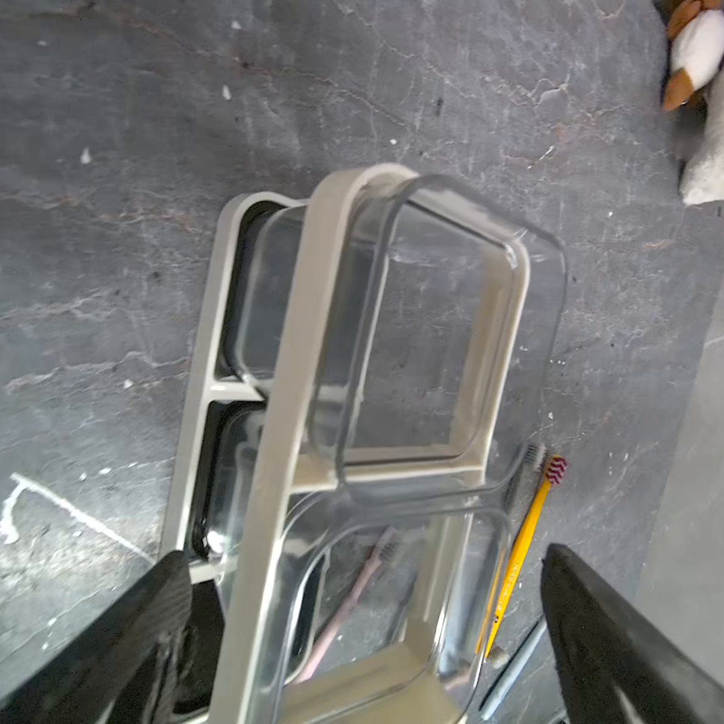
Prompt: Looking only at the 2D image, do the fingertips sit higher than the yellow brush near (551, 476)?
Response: No

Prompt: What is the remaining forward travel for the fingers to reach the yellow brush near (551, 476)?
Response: 21.4 cm

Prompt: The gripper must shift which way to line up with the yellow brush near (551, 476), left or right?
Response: Right

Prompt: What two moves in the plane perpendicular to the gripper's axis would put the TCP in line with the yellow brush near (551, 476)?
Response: 16.6 cm to the right; 17.4 cm down

